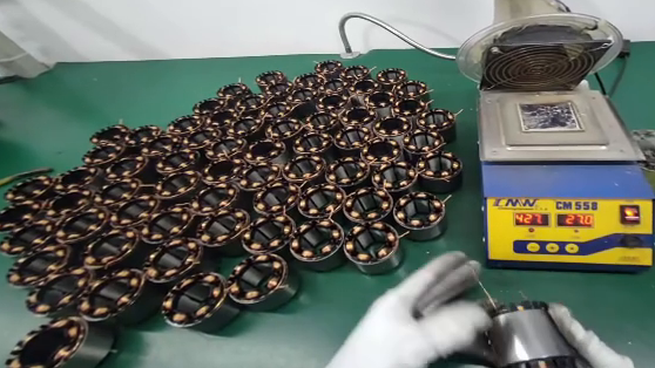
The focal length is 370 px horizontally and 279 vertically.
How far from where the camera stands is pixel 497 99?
374 millimetres

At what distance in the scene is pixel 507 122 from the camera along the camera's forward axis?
34.2 cm

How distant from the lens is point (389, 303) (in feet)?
0.990

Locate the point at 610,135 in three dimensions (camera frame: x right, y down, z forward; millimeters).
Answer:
(263, -54, 299)

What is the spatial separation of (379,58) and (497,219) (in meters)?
0.527

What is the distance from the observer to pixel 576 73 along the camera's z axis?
1.131 ft

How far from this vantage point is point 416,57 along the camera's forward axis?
2.195 ft

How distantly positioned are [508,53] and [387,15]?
17.24 inches

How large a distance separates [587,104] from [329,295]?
0.365m

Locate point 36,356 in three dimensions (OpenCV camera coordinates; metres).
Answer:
(-0.212, 0.164, 0.404)

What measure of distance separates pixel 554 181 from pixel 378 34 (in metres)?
0.587

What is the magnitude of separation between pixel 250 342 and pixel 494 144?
31.9cm

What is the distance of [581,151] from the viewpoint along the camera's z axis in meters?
0.304

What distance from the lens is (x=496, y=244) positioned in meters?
0.335

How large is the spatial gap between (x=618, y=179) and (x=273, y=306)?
347mm

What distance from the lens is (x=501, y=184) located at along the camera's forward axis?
1.043 ft

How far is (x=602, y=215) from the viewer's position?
0.290 meters

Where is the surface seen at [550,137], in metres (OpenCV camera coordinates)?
(0.210, -0.053, 0.317)
